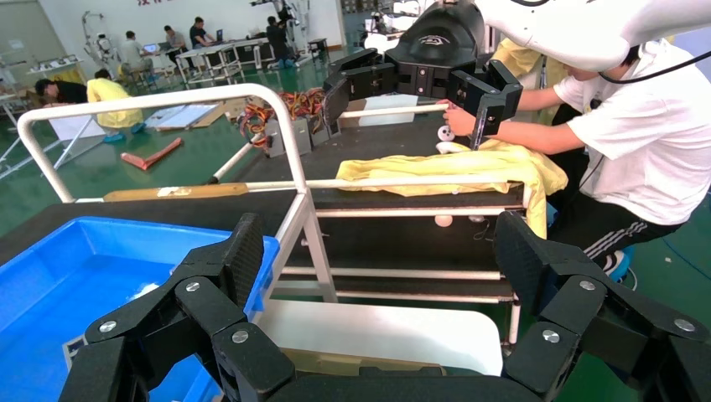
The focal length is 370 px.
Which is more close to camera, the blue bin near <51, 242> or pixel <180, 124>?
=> the blue bin near <51, 242>
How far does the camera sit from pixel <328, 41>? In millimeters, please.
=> 5586 mm
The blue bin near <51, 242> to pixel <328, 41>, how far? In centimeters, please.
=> 566.2 cm
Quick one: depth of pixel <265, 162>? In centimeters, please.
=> 139.5 cm
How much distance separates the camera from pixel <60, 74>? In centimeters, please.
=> 509.8 cm
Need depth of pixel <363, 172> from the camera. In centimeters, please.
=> 115.3 cm
